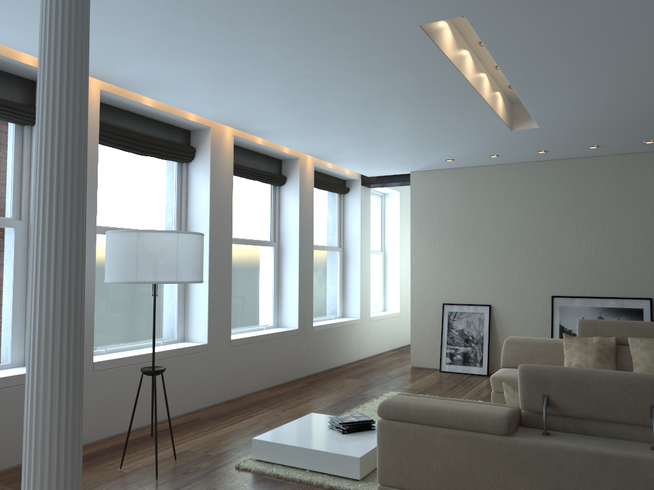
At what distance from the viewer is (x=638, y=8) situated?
10.9 ft

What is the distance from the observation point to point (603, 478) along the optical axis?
272 centimetres

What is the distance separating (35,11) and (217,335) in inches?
145

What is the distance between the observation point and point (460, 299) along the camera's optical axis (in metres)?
8.29

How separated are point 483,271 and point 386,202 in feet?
11.2

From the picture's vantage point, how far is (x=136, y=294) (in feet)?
18.4

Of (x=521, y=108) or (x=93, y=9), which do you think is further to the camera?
(x=521, y=108)

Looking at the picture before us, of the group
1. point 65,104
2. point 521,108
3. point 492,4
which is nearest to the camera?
point 65,104

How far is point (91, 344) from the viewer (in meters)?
4.74

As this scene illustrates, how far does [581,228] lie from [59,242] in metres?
7.13

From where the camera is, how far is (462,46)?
445cm

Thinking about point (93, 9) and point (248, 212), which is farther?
point (248, 212)

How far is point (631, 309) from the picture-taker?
7197 mm

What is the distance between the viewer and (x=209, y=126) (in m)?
6.10

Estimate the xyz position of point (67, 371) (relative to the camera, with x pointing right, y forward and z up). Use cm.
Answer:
(-84, 183, -41)

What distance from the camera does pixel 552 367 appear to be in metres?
3.04

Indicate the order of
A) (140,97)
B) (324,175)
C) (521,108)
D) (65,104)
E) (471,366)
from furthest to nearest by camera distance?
(324,175) > (471,366) > (521,108) > (140,97) > (65,104)

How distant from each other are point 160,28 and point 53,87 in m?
1.98

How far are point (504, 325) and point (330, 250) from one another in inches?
115

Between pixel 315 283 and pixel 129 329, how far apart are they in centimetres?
366

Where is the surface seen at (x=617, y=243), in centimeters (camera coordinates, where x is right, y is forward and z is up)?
(377, 734, 2)

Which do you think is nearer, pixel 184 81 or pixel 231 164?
pixel 184 81

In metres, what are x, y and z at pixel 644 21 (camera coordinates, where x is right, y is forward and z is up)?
(1.95, 3.48, 1.38)
